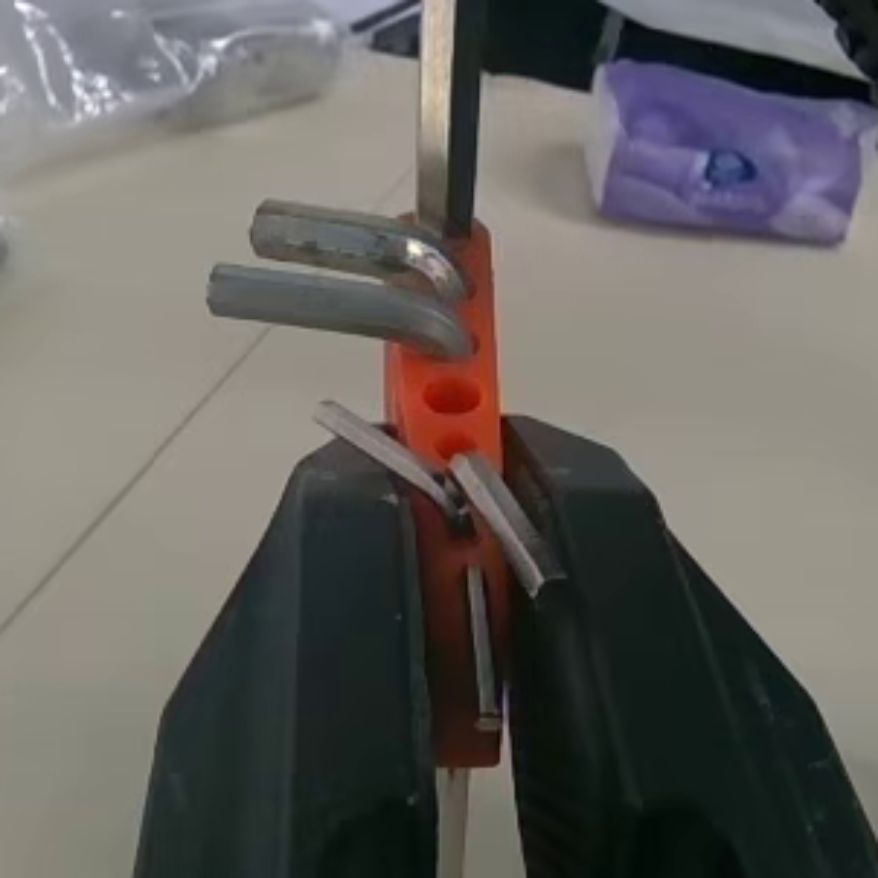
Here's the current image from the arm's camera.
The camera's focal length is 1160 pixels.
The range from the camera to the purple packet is 55.8 centimeters.
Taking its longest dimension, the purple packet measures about 12.9 centimeters.
